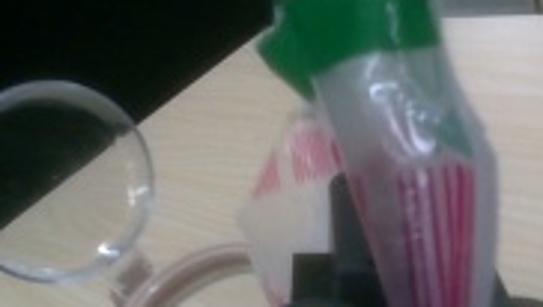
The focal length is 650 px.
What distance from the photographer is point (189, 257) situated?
0.896 feet

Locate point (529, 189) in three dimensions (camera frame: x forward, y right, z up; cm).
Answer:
(36.0, 14.8, -2.0)

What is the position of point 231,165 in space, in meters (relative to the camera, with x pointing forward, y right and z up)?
(0.527, -0.031, -0.010)

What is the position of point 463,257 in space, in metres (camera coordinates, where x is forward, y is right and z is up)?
(0.073, 0.022, -0.012)

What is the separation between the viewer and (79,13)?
984 mm

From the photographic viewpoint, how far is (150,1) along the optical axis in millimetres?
1046

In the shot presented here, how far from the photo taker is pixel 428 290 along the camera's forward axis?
73mm

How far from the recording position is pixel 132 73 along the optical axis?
3.404 feet

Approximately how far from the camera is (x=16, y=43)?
93.8 cm

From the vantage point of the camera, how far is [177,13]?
3.520 feet

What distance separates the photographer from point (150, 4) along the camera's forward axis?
1.046 meters

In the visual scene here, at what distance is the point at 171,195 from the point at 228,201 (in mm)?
66

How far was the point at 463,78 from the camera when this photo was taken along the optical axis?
48.7 cm
